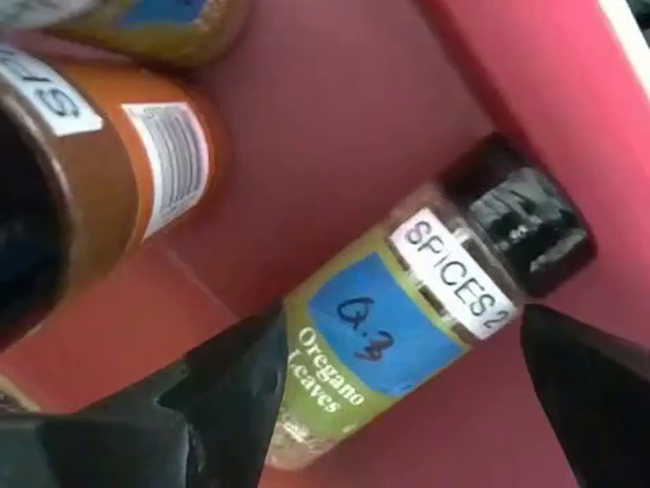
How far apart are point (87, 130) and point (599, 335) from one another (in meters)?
0.100

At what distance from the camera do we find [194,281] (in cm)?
14.8

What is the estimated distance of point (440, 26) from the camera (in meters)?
0.114

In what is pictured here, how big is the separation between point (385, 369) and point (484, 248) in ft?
0.130

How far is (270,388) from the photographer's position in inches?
3.73

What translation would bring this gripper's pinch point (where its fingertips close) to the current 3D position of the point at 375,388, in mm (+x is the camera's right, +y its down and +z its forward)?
(-8, 18, 5)

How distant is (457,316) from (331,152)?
2.38 inches

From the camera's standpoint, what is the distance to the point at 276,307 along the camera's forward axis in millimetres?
104

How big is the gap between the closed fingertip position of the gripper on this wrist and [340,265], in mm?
25

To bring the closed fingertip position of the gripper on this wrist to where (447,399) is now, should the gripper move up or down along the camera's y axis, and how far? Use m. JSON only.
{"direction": "down", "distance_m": 0.029}

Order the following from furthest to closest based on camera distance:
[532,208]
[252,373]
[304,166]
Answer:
1. [304,166]
2. [532,208]
3. [252,373]

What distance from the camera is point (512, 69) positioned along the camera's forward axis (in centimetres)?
9.5

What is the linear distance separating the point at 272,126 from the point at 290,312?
5.4 centimetres

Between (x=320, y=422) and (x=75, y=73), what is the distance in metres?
0.094

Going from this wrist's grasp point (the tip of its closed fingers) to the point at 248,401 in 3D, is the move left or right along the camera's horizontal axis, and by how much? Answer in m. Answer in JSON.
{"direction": "left", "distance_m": 0.035}

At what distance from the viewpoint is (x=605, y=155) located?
8.1 centimetres

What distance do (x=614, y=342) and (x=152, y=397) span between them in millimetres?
79

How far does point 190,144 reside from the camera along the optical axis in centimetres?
11.0

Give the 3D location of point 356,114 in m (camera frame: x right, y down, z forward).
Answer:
(0.010, -0.038, 0.128)

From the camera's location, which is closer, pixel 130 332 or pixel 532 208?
pixel 532 208

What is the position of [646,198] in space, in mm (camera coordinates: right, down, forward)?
(61, -9, 77)

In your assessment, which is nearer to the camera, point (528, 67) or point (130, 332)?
point (528, 67)

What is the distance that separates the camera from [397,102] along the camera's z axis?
126 mm

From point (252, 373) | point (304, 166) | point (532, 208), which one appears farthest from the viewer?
point (304, 166)

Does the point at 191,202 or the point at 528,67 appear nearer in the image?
the point at 528,67

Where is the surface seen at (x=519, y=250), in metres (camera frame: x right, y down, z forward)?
(0.049, 0.002, 0.106)

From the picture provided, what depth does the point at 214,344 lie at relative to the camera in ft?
0.269
